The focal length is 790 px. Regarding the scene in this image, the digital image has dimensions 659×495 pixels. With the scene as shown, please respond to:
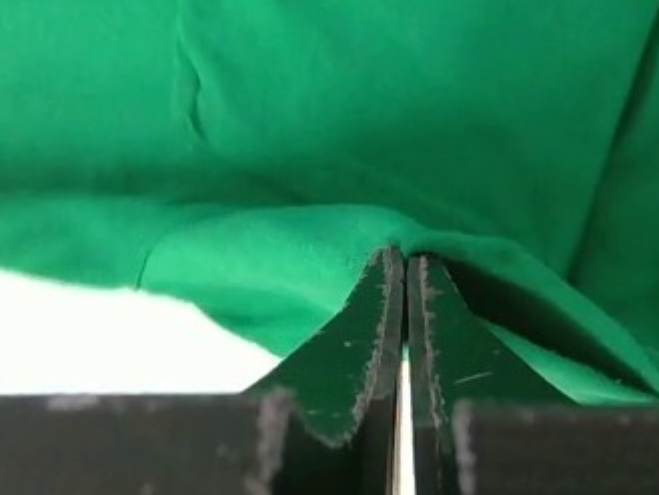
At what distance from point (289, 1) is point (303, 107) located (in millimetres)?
37

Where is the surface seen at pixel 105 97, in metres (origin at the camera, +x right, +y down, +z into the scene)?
(-0.096, -0.066, 0.338)

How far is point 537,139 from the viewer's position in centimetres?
24.0

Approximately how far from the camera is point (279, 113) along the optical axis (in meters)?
0.286

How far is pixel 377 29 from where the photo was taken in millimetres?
252

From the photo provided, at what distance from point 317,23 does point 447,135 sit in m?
0.061

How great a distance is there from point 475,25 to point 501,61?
0.54 inches

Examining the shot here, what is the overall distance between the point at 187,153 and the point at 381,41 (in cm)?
10.4

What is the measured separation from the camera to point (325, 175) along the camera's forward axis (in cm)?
28.1

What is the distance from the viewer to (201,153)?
314 millimetres

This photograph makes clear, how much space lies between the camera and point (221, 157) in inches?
12.13

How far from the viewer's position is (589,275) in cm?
23.7

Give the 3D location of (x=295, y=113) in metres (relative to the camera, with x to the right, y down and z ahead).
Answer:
(-0.013, -0.050, 0.282)

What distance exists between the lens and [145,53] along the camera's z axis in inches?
12.58

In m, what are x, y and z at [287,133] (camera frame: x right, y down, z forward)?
(-0.016, -0.044, 0.286)

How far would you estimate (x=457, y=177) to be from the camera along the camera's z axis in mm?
257

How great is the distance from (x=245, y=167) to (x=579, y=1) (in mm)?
139

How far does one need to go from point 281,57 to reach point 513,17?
0.088 m
